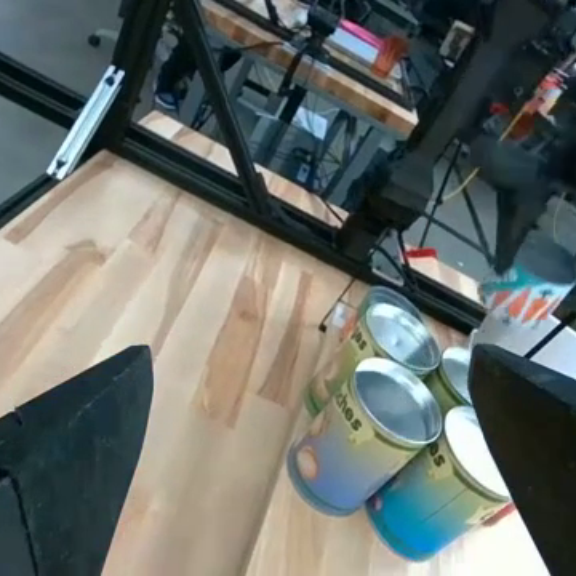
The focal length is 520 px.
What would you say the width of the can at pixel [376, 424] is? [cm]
5.9 centimeters
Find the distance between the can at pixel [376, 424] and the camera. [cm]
32.2 centimeters
